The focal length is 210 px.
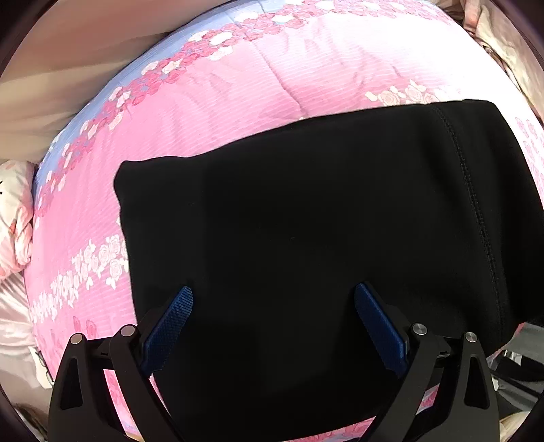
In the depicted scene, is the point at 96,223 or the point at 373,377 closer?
the point at 373,377

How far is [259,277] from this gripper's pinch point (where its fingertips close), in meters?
0.028

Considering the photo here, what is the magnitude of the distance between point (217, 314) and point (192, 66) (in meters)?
0.321

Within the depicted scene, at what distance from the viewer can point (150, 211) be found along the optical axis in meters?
0.189

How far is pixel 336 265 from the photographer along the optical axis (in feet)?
0.487

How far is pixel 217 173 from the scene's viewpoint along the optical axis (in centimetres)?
18.3

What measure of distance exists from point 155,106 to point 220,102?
0.360ft

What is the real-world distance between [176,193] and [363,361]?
0.221 meters

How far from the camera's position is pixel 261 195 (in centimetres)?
16.8

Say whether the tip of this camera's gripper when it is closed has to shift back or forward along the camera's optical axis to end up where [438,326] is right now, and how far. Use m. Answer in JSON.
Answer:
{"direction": "back", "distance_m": 0.031}

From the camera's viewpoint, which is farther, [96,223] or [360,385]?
[96,223]

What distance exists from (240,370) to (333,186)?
16.7 cm

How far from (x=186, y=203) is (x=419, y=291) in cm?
21.3

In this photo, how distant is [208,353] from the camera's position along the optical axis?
0.148m

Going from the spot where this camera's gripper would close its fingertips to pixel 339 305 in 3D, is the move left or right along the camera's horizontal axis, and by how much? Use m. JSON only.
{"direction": "right", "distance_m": 0.050}

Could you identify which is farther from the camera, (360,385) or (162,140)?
(162,140)

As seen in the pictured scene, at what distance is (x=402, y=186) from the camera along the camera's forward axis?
145mm

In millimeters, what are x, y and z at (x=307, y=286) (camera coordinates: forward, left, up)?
(149, -27, -44)

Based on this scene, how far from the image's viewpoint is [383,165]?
152 mm

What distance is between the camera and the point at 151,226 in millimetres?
183

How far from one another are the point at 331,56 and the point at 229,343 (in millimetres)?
317

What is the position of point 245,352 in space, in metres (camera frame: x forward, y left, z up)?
(0.145, 0.020, -0.100)

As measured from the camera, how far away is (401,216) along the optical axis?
0.142 metres

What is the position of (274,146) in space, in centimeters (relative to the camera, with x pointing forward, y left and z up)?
(17.7, -0.3, 7.1)

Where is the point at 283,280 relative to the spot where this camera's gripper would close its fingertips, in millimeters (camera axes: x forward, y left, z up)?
(23, -9, -5)
